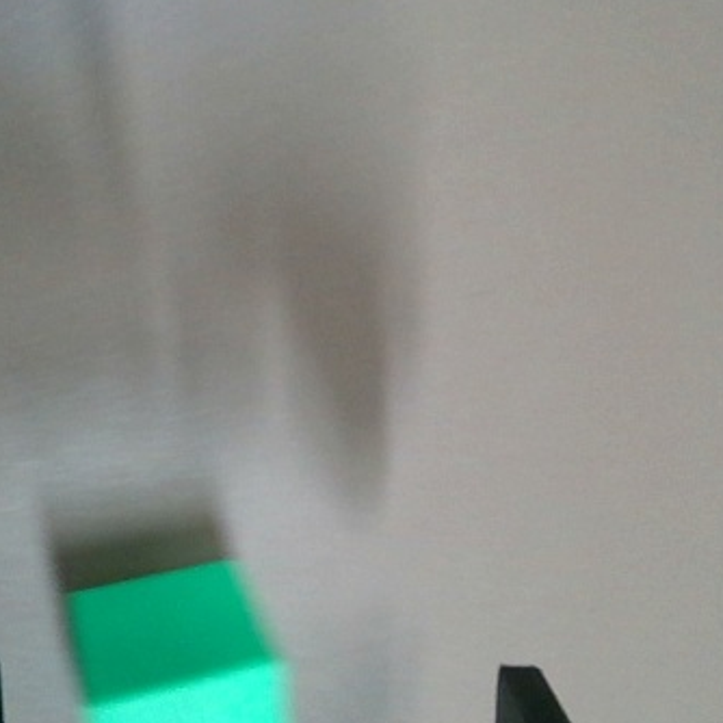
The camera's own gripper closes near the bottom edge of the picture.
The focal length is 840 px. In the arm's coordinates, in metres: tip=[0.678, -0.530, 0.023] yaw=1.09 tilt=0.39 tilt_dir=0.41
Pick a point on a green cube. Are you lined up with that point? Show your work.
Green cube: pixel (180, 704)
Spot straight below the gripper: (252, 718)
Error right in the picture ≈ -0.015 m
Error up in the picture ≈ 0.016 m
Picture right, in the arm's axes = (cos(yaw), sin(yaw)) = (cos(1.09), sin(1.09)) = (0.462, 0.887)
Picture up, in the arm's axes = (-sin(yaw), cos(yaw)) = (-0.887, 0.462)
Move = error right · picture right + error up · picture up = -0.015 · (0.462, 0.887) + 0.016 · (-0.887, 0.462) = (-0.021, -0.006) m
New position = tip + move = (0.678, -0.530) + (-0.021, -0.006) = (0.657, -0.536) m
Distance to move = √((-0.021)² + (-0.006)²) = 0.022 m
Lined up (within 0.02 m)? 0.022 ≥ 0.02, so no
